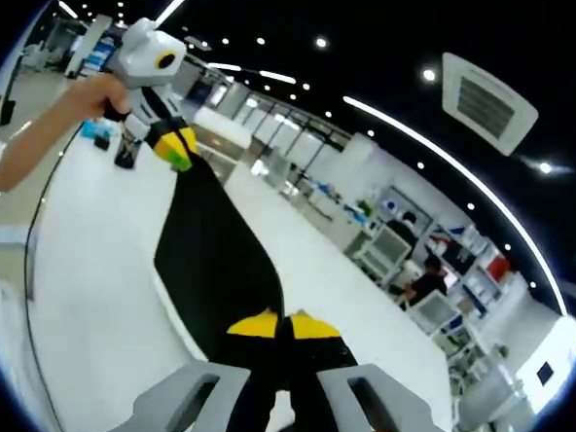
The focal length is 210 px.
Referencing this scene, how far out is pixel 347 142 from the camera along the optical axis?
5.461m

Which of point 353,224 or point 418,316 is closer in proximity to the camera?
point 418,316

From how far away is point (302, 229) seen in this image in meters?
1.034

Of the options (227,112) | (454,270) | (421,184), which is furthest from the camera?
(227,112)

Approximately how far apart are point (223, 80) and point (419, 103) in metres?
5.770

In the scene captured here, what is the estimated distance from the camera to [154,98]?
185mm

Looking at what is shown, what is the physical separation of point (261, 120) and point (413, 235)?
5.580m

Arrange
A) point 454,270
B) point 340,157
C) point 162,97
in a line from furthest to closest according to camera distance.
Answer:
point 340,157 → point 454,270 → point 162,97

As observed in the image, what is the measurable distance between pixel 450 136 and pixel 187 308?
3.890 meters

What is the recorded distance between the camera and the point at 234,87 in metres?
5.756

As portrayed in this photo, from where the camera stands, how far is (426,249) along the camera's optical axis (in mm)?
4098

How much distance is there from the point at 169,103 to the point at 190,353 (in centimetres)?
34.7

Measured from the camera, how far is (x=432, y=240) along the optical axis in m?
3.992

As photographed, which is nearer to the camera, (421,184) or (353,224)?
(353,224)

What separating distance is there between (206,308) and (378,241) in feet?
7.896

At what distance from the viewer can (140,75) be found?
141mm

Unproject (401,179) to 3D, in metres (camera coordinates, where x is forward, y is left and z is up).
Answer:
(4.790, -2.976, 0.968)

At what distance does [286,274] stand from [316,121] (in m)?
6.012

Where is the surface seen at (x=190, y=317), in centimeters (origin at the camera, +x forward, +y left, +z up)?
(18.9, 10.7, -11.1)

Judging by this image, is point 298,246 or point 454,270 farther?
point 454,270

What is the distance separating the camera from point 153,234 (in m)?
0.384

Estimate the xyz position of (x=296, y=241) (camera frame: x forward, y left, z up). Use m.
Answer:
(0.848, -0.034, -0.107)

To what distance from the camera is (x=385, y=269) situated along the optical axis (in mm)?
2200
